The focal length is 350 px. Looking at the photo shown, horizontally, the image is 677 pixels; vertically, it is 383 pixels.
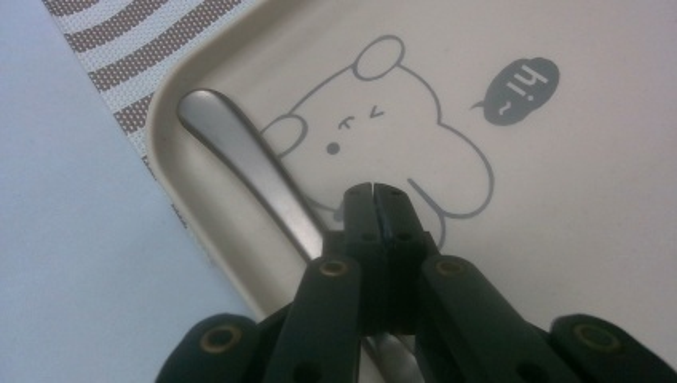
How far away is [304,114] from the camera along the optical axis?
126 millimetres

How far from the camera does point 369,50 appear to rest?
129mm

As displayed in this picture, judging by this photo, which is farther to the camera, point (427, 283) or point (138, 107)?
point (138, 107)

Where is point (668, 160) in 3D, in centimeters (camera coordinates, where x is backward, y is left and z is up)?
(-11.2, -10.8, 1.0)

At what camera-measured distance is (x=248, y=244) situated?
0.379 feet

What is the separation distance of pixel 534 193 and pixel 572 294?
0.033 metres

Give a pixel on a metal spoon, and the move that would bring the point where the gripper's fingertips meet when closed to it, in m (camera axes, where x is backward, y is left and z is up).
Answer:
(240, 157), offset (-0.009, 0.044, 0.020)

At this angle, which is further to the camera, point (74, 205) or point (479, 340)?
point (74, 205)

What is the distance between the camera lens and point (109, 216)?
0.125 meters

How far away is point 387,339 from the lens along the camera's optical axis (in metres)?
0.091

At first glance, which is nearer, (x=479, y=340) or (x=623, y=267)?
(x=479, y=340)

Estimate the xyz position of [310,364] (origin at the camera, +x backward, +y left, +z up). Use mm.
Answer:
(-47, 4, -24)

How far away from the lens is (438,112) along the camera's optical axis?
122 mm

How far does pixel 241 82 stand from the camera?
0.426 ft

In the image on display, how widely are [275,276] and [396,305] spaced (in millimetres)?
52

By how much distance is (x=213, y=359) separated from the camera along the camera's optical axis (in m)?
0.050

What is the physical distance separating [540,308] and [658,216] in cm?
4.9
